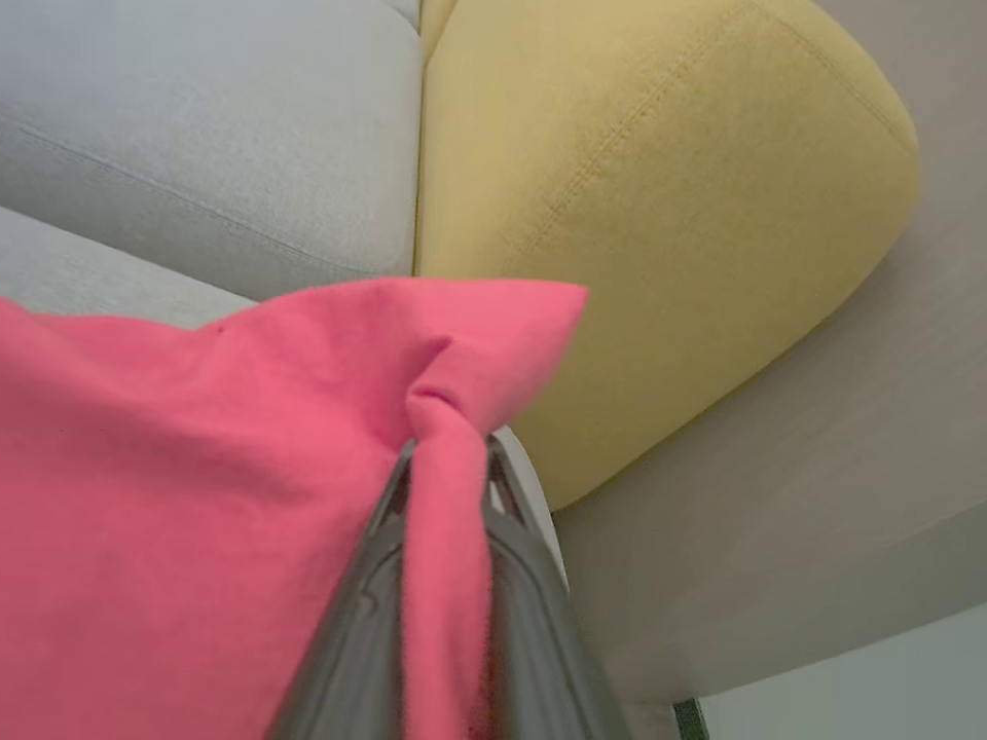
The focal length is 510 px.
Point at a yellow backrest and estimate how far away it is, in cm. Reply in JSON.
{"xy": [642, 205], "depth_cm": 36.4}
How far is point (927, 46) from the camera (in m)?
0.45
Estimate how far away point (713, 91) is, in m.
0.33
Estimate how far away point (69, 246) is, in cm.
29.8
